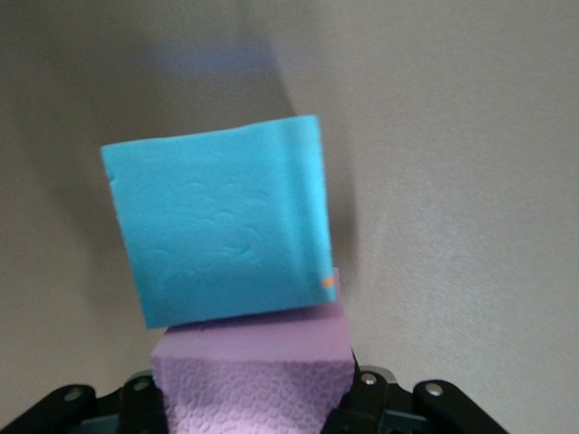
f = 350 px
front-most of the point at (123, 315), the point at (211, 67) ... point at (211, 67)
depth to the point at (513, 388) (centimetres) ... 18
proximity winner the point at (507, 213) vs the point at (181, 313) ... point at (181, 313)
